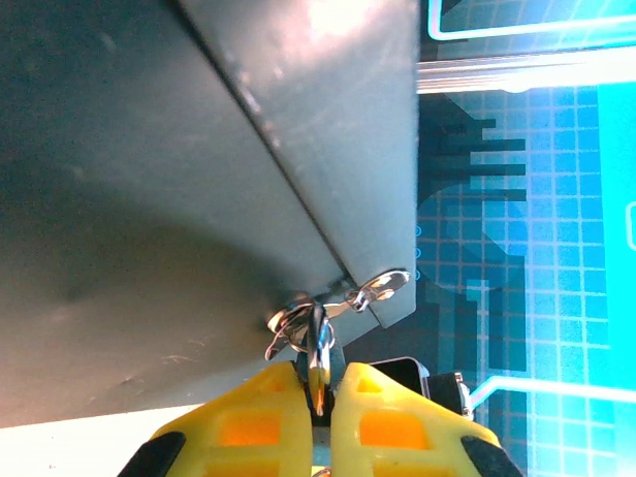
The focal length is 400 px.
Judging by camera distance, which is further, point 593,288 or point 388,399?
point 593,288

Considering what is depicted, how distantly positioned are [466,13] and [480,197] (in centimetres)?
27.7

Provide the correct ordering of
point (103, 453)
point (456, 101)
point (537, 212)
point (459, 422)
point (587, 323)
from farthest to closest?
point (456, 101), point (537, 212), point (587, 323), point (103, 453), point (459, 422)

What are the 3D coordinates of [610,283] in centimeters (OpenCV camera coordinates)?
(43.3, 6.6, 59.1)

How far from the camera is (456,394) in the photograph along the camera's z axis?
222 mm

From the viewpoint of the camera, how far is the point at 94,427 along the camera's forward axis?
0.17 metres

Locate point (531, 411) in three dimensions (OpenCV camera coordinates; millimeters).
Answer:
(312, 253, 582)

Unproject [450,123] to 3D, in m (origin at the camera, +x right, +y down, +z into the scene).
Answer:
(0.232, -0.201, 0.703)

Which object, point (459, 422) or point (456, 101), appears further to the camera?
point (456, 101)

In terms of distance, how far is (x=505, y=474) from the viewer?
5.2cm

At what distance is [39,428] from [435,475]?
0.15m

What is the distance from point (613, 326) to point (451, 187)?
0.31 meters

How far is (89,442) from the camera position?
6.60 inches

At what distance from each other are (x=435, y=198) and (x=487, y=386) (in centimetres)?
30.8

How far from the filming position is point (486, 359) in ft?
2.01

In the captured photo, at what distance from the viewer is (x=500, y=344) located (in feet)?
2.01

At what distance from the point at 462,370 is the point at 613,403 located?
20.3 centimetres

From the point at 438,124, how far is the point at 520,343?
0.39m

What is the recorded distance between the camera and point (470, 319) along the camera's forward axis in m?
0.63

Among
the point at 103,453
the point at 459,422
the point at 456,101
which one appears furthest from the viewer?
the point at 456,101

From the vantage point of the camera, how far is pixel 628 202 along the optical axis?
608 millimetres

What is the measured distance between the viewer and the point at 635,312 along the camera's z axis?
575 mm

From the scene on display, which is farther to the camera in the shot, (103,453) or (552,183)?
(552,183)
